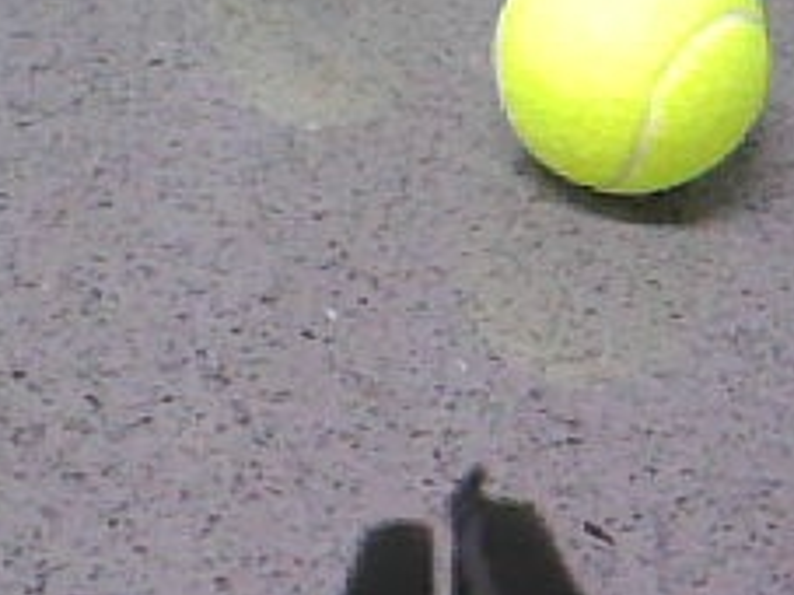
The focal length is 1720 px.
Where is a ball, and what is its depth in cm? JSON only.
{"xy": [631, 33], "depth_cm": 39.2}
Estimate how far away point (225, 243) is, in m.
0.394
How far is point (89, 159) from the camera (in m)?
0.414
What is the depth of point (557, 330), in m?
0.381
